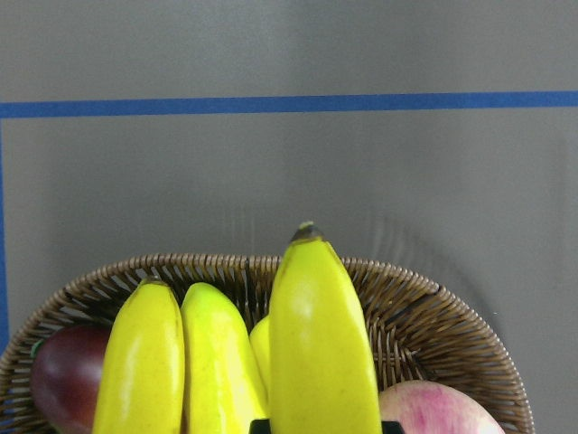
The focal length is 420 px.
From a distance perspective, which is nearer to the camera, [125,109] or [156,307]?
[156,307]

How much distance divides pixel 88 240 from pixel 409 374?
228mm

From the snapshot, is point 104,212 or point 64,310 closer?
point 64,310

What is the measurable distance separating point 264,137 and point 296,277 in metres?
0.14

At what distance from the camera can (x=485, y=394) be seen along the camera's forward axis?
24.9cm

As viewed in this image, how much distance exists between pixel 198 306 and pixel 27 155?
160 mm

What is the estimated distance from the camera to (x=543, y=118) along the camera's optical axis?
27.1 cm

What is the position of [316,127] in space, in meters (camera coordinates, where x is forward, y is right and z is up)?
(0.272, 0.018, 0.058)

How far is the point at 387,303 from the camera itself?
25.3cm

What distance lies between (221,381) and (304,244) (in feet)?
0.29

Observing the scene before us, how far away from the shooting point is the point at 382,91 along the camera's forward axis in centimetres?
27.0

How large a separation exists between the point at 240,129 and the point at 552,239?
0.714ft

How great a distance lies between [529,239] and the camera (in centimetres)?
27.5

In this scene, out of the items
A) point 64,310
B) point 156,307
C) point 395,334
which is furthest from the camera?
point 395,334

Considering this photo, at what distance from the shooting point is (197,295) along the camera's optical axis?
9.05 inches

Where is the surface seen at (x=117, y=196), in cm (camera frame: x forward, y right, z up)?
(27.4, -11.3, 1.2)

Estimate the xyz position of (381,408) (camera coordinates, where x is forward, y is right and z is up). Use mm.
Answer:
(222, 49, -103)

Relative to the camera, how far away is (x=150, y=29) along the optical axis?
0.27 metres

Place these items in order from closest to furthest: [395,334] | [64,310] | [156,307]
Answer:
[156,307]
[64,310]
[395,334]

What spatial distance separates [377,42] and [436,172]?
9.3cm

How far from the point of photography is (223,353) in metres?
0.21

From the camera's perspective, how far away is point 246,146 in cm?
27.2
